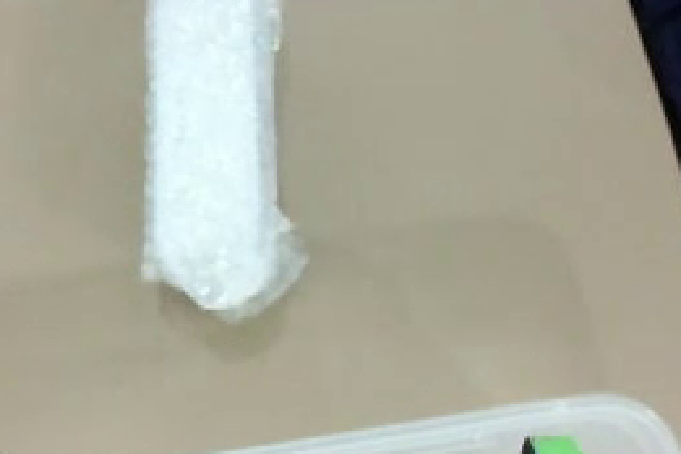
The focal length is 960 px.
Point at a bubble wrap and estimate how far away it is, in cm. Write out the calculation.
Pixel: (223, 243)
Opposite edges: (147, 136), (275, 136)
Apparent size = 275 − 147 = 128 px
Actual size ≈ 5.8 cm
Distance from the camera = focal length × actual size / apparent size = 960 × 5.8 / 128 = 43.5 cm
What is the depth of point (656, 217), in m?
0.510
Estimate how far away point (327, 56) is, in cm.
53.0
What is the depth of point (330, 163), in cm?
51.1
